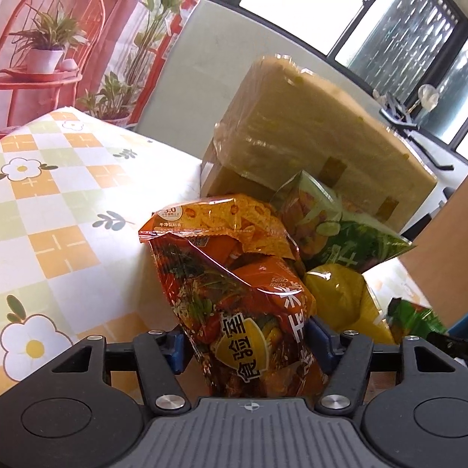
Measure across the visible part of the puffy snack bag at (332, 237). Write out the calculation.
Real span ≈ 12.7 cm
Edge pixels: (273, 197), (373, 265)
Span in pixels = √((373 - 273)² + (265 - 197)²) = 121 px
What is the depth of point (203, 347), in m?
0.119
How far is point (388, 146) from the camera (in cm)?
28.2
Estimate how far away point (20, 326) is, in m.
0.128
